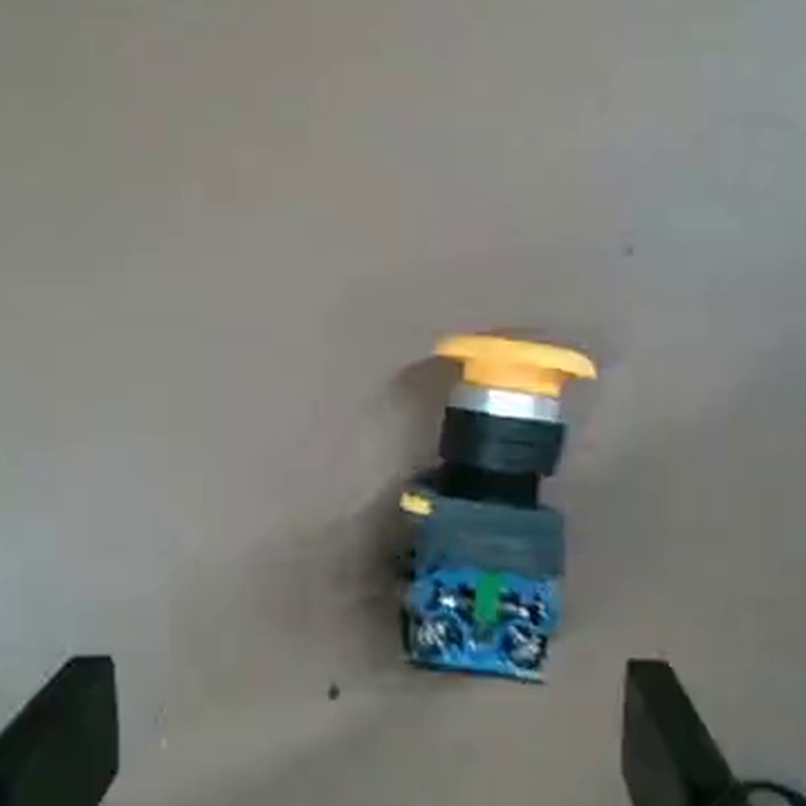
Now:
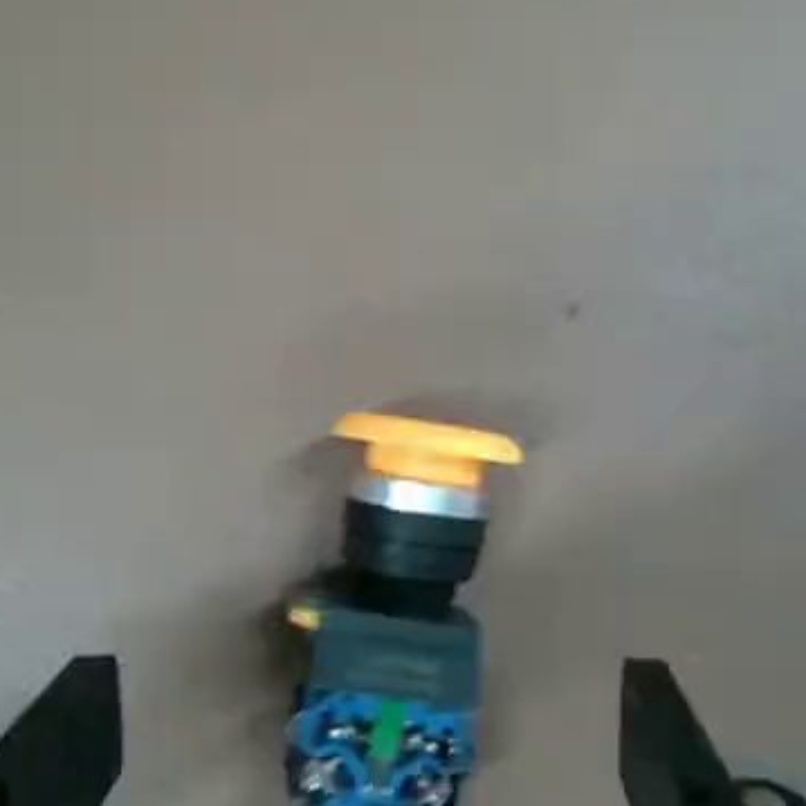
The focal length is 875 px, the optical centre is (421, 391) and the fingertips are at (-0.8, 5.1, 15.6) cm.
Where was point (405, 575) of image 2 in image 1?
[499, 469]
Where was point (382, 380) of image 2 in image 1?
[468, 309]
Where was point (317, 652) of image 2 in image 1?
[427, 533]
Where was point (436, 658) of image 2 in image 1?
[526, 538]
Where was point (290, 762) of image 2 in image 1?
[406, 624]
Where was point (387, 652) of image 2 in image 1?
[484, 533]
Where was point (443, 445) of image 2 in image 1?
[530, 360]
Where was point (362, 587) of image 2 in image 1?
[462, 480]
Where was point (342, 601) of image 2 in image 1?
[446, 492]
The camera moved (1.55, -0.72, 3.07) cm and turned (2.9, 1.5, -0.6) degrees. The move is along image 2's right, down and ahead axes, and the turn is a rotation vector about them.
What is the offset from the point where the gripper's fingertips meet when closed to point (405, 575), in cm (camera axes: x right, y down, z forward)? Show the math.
Same point in image 1: (499, 469)
Lens distortion: small
Corrected for the turn = (499, 469) rotated by (-2.9, -1.5, 0.6) degrees = (475, 514)
Shift in x = 475 - 405 = 70 px
Pixels from centre = 475 - 421 = 54 px
Depth = (focal length * move right - pixels from centre * move ahead) / shift = (875 * 1.55 - 54 * 3.07) / 70 = (1356.25 - 165.78) / 70 = 1190.47 / 70 = 17.0 cm
Right of the camera = (x - centre x) * depth / focal length = (405 - 421) * 17.0 / 875 = -0.3 cm
Down from the camera = (y - centre y) * depth / focal length = (575 - 391) * 17.0 / 875 = 3.6 cm
From the fingertips = (right, down, depth) - fingertips = (-0.3, 3.6, 17.0) - (-0.8, 5.1, 15.6) = (0.5, -1.5, 1.4) cm
Would closing now pinch that exact spot? no
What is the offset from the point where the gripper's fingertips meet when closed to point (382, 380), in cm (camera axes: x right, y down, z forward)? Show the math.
Same point in image 1: (468, 309)
Lens distortion: small
Corrected for the turn = (468, 309) rotated by (-2.9, -1.5, 0.6) degrees = (446, 354)
Shift in x = 446 - 382 = 64 px
Pixels from centre = 446 - 421 = 25 px
Depth = (focal length * move right - pixels from centre * move ahead) / shift = (875 * 1.55 - 25 * 3.07) / 64 = (1356.25 - 76.75) / 64 = 1279.5 / 64 = 20.0 cm
Right of the camera = (x - centre x) * depth / focal length = (382 - 421) * 20.0 / 875 = -0.9 cm
Down from the camera = (y - centre y) * depth / focal length = (380 - 391) * 20.0 / 875 = -0.3 cm
From the fingertips = (right, down, depth) - fingertips = (-0.9, -0.3, 20.0) - (-0.8, 5.1, 15.6) = (-0.1, -5.4, 4.4) cm
Would closing now pinch that exact spot? no
